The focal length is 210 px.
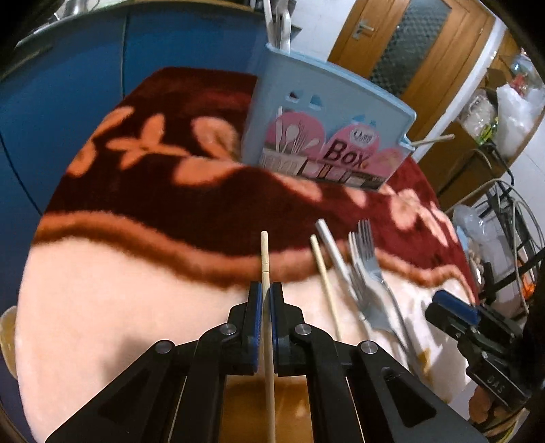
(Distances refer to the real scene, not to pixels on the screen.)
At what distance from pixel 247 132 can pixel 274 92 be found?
0.053 meters

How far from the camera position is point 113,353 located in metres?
0.083

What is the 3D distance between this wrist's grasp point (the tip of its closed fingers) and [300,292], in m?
0.025

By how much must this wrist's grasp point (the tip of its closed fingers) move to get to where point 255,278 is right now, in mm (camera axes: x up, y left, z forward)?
(5, 8, 5)

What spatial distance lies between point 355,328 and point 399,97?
1.540m

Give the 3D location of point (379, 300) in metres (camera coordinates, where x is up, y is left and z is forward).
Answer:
(-0.054, -0.090, 0.147)

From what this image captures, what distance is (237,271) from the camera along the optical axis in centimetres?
13.5

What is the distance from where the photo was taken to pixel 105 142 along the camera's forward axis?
6.61 inches

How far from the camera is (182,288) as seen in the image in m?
0.119

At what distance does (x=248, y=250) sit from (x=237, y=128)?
0.523 ft

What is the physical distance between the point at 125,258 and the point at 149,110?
0.661 ft

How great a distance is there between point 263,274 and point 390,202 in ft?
0.663

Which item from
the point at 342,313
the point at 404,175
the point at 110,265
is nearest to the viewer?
the point at 110,265

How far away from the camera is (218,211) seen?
15.4 cm

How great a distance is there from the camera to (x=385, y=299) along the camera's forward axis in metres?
0.154

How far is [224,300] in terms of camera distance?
0.403 ft

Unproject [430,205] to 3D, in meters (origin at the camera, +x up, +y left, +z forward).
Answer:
(0.051, -0.301, 0.303)

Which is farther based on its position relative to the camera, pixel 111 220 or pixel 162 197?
pixel 162 197

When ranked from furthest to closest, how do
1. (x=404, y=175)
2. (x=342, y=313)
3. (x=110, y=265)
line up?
(x=404, y=175) > (x=342, y=313) > (x=110, y=265)

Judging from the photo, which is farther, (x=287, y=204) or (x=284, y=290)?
(x=287, y=204)

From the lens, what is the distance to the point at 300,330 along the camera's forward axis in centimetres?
7.6

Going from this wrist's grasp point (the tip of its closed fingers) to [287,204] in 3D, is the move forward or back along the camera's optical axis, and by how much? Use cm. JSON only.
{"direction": "forward", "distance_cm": 4.4}

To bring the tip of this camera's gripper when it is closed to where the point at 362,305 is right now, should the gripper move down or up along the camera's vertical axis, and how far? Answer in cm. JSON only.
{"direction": "down", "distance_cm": 2.0}

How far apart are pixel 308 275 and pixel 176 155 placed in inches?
6.05

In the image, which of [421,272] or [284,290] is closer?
[284,290]

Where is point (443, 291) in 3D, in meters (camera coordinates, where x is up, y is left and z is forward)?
(-0.054, -0.164, 0.141)

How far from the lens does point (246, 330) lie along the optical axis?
0.079 meters
